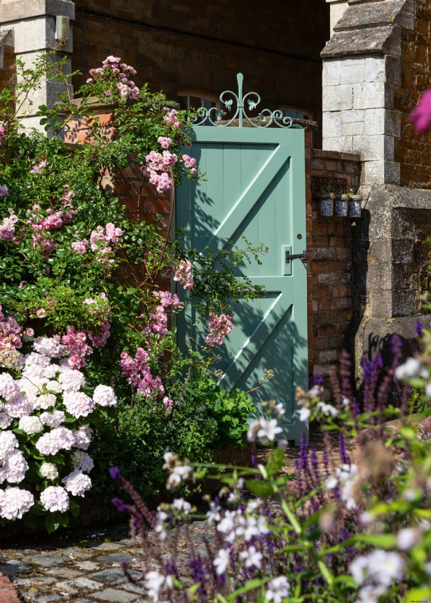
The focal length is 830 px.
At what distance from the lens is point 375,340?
25.6 ft

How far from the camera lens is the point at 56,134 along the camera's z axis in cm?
556

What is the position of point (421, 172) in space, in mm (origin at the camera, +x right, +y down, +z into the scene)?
(2140, -1343, 8664)

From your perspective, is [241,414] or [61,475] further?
[241,414]

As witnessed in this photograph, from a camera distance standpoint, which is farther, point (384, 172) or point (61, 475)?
point (384, 172)

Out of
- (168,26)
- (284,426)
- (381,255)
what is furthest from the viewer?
(168,26)

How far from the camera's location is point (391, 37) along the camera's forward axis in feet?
26.1

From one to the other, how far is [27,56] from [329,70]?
295 centimetres

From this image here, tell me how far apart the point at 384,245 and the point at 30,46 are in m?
3.92

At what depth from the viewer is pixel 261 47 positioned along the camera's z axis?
39.5 ft

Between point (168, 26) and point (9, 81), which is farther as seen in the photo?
point (168, 26)

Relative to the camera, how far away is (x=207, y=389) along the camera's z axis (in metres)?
5.54

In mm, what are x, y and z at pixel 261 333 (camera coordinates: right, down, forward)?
(349, 243, 6391)

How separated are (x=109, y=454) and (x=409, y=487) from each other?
3110 mm

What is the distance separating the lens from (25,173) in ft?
17.3

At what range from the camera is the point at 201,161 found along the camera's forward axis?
625 cm

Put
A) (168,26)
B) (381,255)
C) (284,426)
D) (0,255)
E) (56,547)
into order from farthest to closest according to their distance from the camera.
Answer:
(168,26), (381,255), (284,426), (0,255), (56,547)

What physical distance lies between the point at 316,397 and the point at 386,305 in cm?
578

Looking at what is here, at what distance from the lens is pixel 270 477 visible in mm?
2264

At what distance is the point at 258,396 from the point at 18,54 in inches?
170

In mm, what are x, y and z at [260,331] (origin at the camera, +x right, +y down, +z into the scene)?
(344, 231, 6387)

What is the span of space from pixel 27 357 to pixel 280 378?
8.30 ft

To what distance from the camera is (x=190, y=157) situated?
6.20m
